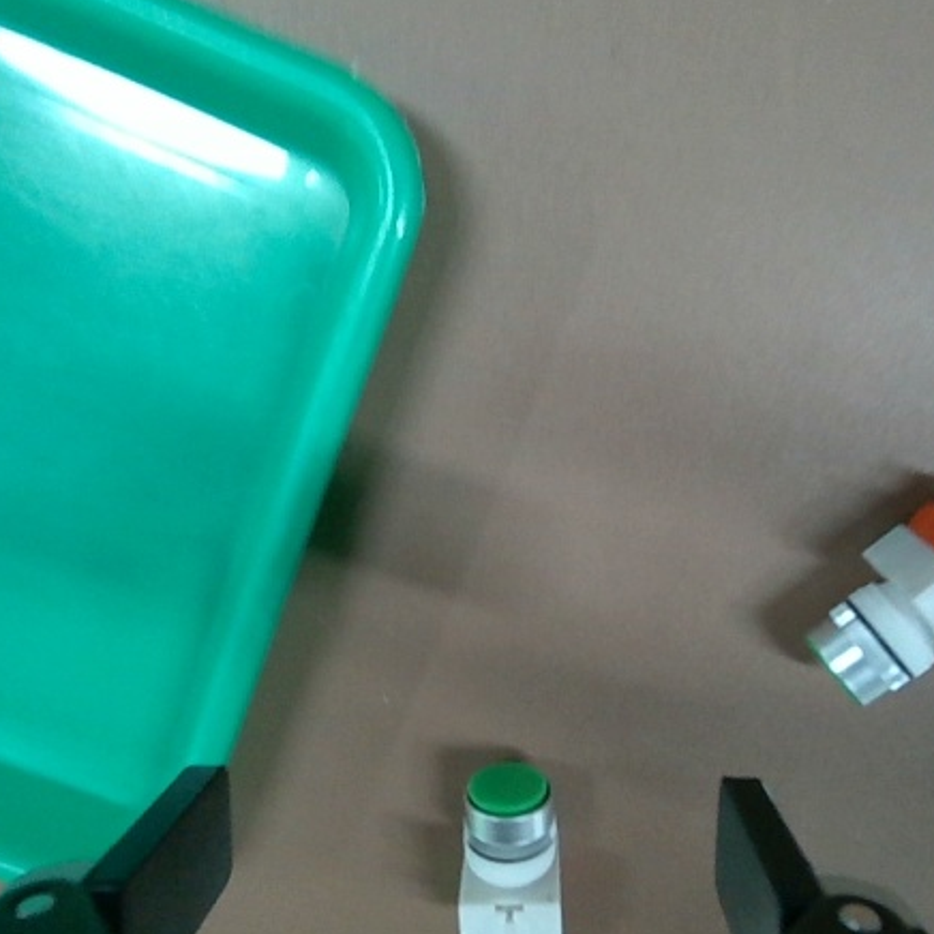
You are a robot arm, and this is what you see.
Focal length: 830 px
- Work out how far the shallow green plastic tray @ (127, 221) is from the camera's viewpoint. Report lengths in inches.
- 8.6 inches.
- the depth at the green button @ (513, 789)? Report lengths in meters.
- 0.247 meters.
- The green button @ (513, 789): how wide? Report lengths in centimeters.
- 2.4 centimeters.
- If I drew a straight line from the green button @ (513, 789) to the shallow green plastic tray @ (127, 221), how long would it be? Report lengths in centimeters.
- 19.2 centimeters.
